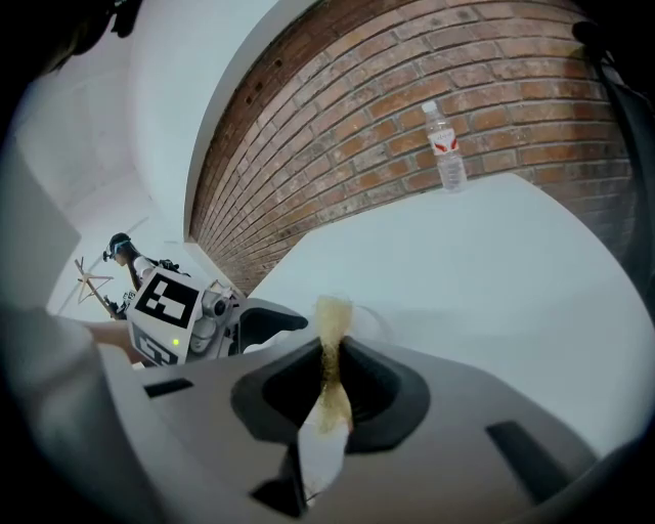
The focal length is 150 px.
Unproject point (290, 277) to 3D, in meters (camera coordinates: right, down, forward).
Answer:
(-0.124, 0.050, 0.421)

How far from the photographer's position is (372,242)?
1.131 ft

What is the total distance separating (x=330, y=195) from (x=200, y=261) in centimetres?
239.7

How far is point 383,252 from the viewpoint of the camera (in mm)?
290

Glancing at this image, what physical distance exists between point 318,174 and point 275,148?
0.216 metres

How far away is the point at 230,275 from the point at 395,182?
2272mm

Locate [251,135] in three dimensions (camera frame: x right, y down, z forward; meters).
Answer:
(-0.353, -0.530, 0.499)

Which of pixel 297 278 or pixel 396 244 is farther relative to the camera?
pixel 297 278

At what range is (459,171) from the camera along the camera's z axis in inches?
10.95

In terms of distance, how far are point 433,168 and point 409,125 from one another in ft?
0.448

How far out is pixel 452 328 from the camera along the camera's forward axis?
123mm

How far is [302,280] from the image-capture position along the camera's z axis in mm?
367

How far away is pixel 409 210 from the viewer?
373 mm

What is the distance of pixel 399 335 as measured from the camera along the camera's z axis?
151mm

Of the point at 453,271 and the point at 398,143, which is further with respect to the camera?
the point at 398,143

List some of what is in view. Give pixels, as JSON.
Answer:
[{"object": "sponge", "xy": [332, 359]}]

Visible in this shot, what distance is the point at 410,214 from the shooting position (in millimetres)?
352

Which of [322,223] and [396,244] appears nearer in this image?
[396,244]
